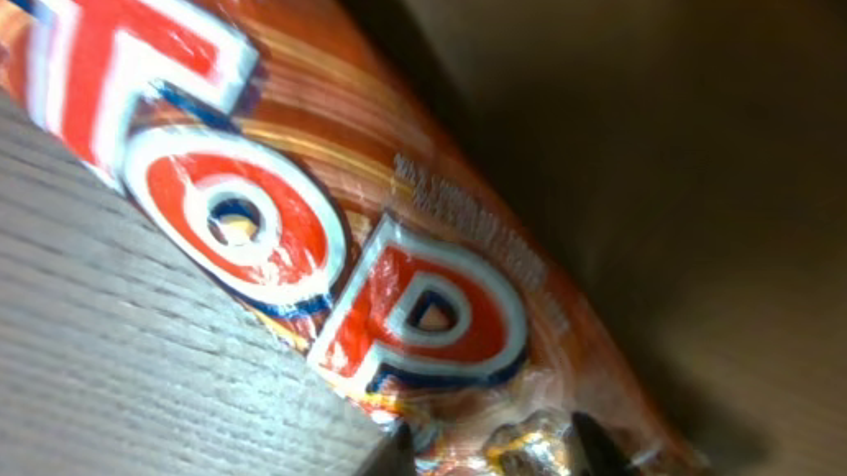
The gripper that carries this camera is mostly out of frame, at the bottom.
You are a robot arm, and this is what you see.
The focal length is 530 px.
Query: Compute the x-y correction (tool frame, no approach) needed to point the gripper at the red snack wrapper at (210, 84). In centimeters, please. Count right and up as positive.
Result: [-3.6, 6.4]
